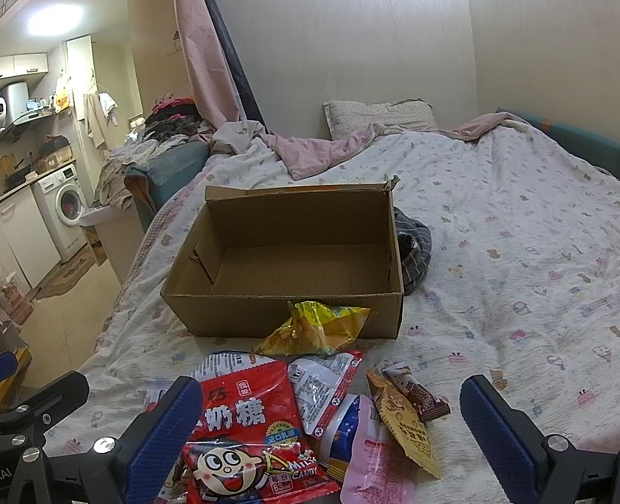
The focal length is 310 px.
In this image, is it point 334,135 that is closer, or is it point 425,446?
point 425,446

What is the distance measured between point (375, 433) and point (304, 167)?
89.6 centimetres

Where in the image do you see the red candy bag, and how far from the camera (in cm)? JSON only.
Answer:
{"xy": [254, 439], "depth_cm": 19.1}

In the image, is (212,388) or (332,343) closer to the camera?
(212,388)

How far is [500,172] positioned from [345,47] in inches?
49.67

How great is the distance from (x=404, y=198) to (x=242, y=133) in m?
0.683

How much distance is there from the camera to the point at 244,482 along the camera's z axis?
0.158m

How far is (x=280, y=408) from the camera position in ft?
0.704

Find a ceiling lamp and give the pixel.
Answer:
(54,19)

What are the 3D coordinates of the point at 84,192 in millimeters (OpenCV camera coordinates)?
(-2230, -661, 2458)

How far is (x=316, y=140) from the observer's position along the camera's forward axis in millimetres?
1156

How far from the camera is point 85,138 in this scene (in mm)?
2368

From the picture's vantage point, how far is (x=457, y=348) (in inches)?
12.32

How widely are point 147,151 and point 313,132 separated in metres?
1.075

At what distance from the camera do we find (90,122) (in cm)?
234.0

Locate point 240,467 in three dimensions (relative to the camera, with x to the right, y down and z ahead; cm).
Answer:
(-4.9, 13.9, 16.5)

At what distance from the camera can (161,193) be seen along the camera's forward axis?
2.237ft

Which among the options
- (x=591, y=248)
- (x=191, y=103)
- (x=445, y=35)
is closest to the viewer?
(x=591, y=248)

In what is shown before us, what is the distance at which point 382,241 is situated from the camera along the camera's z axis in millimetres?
482
